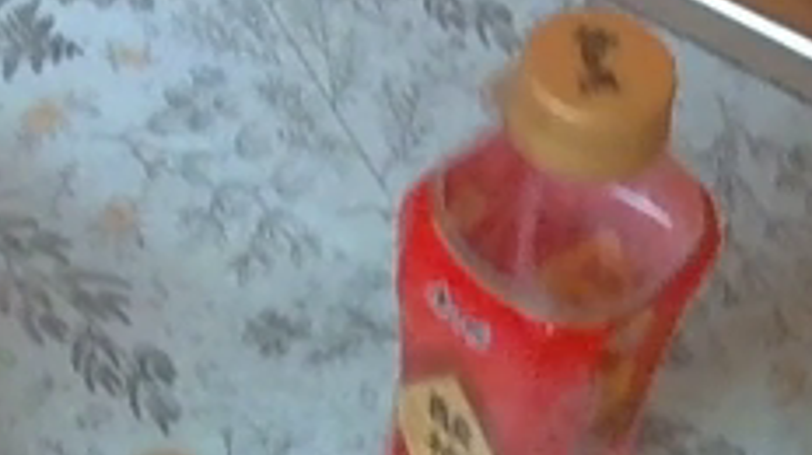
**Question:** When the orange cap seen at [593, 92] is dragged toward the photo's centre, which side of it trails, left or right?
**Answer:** right

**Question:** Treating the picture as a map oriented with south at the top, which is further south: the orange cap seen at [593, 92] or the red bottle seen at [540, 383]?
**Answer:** the orange cap

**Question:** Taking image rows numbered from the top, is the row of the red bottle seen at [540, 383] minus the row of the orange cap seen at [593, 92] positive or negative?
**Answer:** positive

